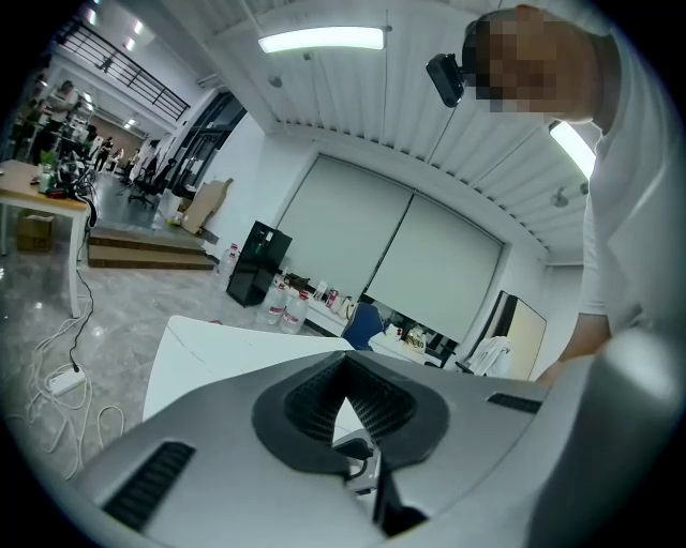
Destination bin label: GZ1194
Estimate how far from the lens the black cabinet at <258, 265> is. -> about 187 cm
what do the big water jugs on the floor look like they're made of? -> They look like clear plastic.
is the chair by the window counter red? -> No, it's blue.
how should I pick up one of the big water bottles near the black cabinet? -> Get a firm grip around the neck and support the base, since it could be heavy if full.
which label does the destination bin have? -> GZ1194
